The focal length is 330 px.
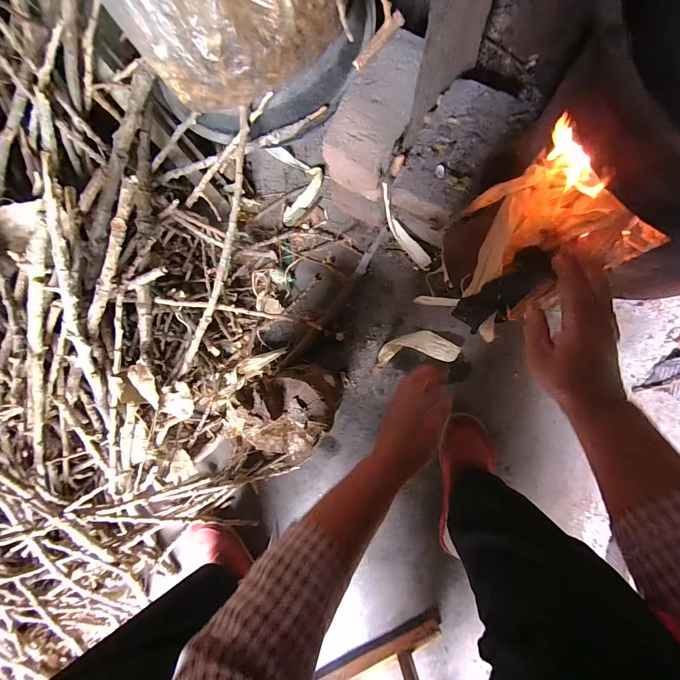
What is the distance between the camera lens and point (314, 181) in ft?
2.246

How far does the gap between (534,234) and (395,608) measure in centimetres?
67.2

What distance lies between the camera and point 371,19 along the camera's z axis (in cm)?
55.0

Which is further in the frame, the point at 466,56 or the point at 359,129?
the point at 466,56

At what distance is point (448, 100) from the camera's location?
1.877 feet

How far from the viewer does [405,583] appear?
0.610 metres

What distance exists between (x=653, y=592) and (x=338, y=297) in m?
0.561

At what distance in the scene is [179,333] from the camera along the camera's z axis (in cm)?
66.2

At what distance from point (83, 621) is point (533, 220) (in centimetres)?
105.5

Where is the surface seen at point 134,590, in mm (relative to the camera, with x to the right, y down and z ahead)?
(-403, 490, 649)

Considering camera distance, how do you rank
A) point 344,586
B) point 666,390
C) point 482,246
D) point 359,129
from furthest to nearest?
point 666,390, point 359,129, point 482,246, point 344,586

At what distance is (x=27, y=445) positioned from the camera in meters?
0.498

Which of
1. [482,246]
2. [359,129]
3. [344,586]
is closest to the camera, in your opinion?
[344,586]

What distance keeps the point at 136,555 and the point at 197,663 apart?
52.0cm

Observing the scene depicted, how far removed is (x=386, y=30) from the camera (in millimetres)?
477

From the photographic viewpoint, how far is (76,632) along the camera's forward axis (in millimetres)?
639

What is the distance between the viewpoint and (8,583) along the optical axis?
571 millimetres

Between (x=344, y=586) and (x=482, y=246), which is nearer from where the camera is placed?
(x=344, y=586)

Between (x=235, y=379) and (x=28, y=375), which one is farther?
(x=235, y=379)

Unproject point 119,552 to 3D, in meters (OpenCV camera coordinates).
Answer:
(-0.408, 0.392, 0.611)

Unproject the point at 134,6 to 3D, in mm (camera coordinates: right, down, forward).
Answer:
(-224, -364, 361)

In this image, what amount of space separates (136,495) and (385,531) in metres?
0.468

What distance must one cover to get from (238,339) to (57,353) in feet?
0.908
